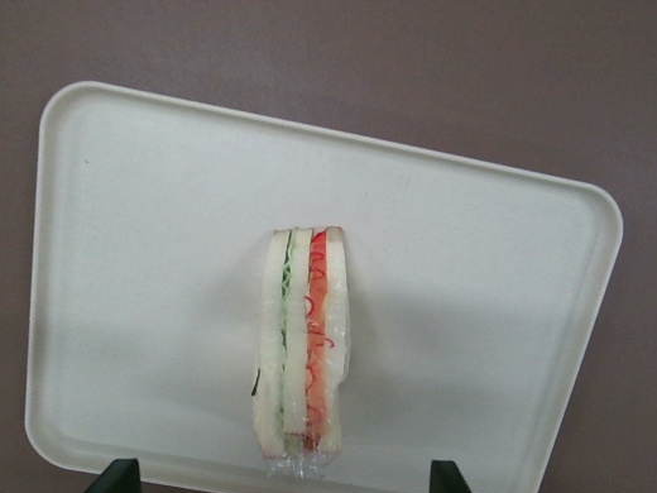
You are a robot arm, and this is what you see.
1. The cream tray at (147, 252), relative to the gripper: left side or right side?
left
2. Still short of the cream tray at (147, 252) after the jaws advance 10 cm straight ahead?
yes
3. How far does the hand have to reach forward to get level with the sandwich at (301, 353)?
~4 in
